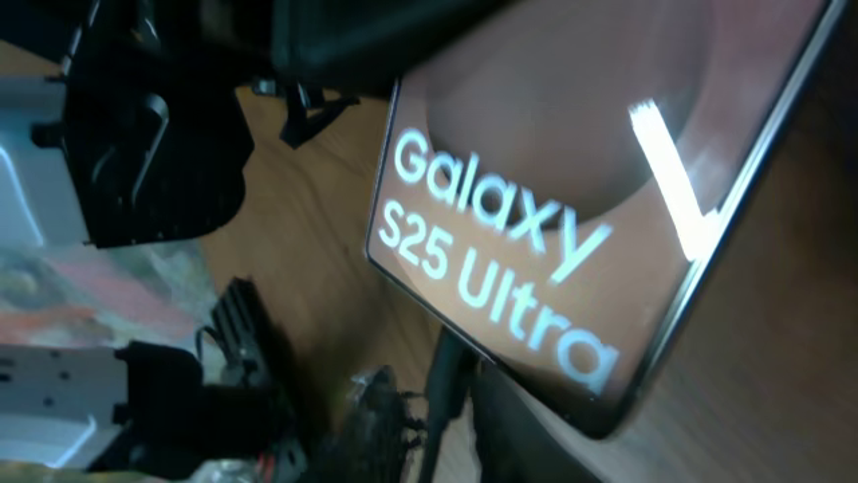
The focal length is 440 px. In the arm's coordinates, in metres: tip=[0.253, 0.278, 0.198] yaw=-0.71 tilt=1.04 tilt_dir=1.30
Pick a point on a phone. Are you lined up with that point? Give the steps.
Phone: pixel (582, 126)
Going straight down, the gripper lands at: (639, 436)
Offset right in the picture ≈ 0.047 m, ignoring height (the point only appears left of the landing spot because of the viewpoint)
Offset up in the picture ≈ 0.039 m
Picture right, in the arm's axes = (cos(yaw), sin(yaw)) = (cos(-0.71), sin(-0.71)) = (0.758, -0.652)
Picture up, in the arm's axes = (-sin(yaw), cos(yaw)) = (0.652, 0.758)
Move = offset right × picture right + offset up × picture up = 0.047 × (0.758, -0.652) + 0.039 × (0.652, 0.758) = (0.061, -0.001) m
Target = tip + move = (0.253, 0.278) + (0.061, -0.001) = (0.314, 0.277) m
Length of the move = √(0.061² + (-0.001)²) = 0.061 m
Lined up (within 0.02 m)? 0.061 ≥ 0.02, so no
